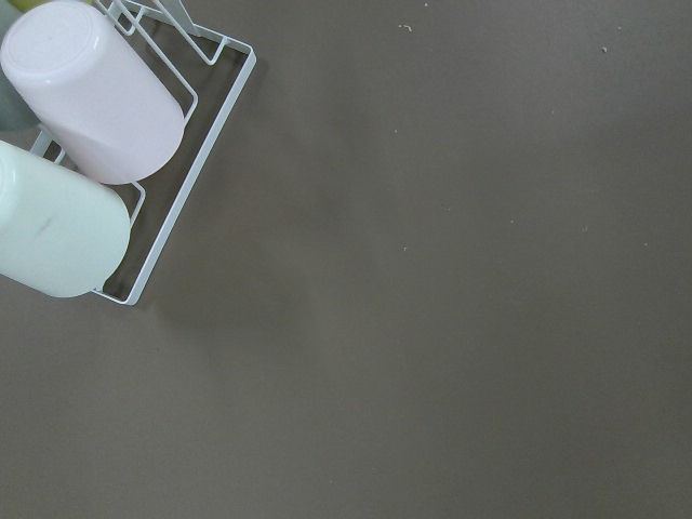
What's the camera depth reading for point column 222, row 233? 16 inches
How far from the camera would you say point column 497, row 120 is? 16 inches
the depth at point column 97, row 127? 11 inches
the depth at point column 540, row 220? 15 inches
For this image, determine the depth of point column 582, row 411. 14 inches
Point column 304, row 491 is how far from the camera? 14 inches
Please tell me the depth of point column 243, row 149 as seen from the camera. 16 inches
